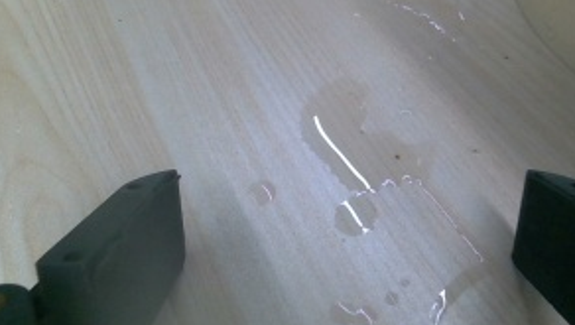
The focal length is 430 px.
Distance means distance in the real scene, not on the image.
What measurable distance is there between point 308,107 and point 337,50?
0.02 meters

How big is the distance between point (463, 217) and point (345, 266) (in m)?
0.03

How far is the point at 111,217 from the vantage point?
70mm

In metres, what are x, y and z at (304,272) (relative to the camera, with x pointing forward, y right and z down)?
(0.101, 0.004, 0.026)

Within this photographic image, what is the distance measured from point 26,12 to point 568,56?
0.18 m

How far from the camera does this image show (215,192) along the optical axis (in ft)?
0.37

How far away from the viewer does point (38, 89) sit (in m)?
0.13

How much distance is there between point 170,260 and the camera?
0.281 ft

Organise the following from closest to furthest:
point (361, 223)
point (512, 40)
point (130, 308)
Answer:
point (130, 308) < point (361, 223) < point (512, 40)

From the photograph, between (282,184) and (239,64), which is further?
(239,64)

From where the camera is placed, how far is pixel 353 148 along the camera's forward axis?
4.59 inches

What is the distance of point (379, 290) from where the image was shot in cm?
9.8

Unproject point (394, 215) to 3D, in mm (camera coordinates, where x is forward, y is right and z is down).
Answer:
(106, 27, 13)

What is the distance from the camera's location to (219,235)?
10.7 centimetres

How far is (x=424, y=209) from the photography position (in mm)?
107

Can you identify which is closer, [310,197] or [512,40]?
[310,197]

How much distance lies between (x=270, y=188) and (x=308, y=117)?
24 millimetres

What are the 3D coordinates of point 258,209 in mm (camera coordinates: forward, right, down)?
(109, -7, 12)

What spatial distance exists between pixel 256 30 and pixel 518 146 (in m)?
0.09

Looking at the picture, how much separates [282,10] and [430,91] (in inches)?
2.23

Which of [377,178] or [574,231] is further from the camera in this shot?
[377,178]

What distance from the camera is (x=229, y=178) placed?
0.375 ft

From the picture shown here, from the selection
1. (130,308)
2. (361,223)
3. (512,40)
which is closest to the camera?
(130,308)
